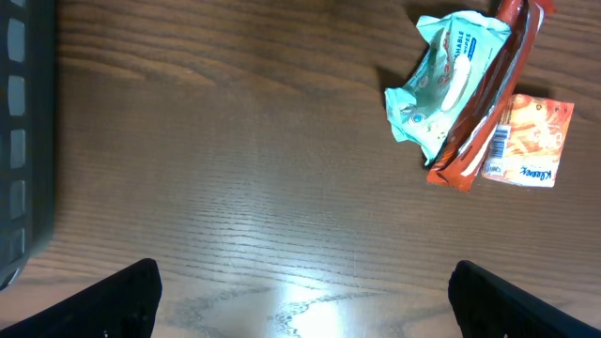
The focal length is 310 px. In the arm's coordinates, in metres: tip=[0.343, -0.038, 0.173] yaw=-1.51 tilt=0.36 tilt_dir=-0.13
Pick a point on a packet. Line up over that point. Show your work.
Packet: pixel (529, 139)
Going straight down, the gripper lands at: (287, 186)
Error right in the picture: about 0.199 m
Error up in the picture: about 0.044 m
Picture right, in the arm's axes = (cos(yaw), sin(yaw)) = (cos(-1.51), sin(-1.51)) = (0.061, -0.998)
Picture up, in the arm's axes = (-sin(yaw), cos(yaw)) = (0.998, 0.061)
Move = error right * picture right + error up * picture up = 0.199 * (0.061, -0.998) + 0.044 * (0.998, 0.061) = (0.056, -0.196) m
Goal = tip + move = (0.343, -0.038) + (0.056, -0.196) = (0.399, -0.234) m
Distance to move = sqrt(0.056^2 + (-0.196)^2) = 0.204 m
Lined up already (within 0.02 m)? 0.204 >= 0.02, so no
